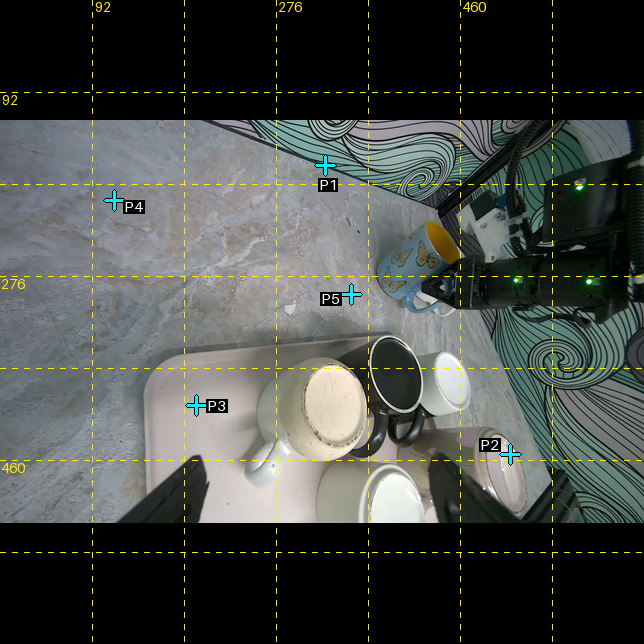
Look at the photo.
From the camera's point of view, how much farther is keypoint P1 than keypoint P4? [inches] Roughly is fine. About 11 inches
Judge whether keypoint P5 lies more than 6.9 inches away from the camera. Yes
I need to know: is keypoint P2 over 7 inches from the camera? Yes
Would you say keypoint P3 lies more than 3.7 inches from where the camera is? Yes
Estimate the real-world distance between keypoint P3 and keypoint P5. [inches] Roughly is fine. About 11 inches
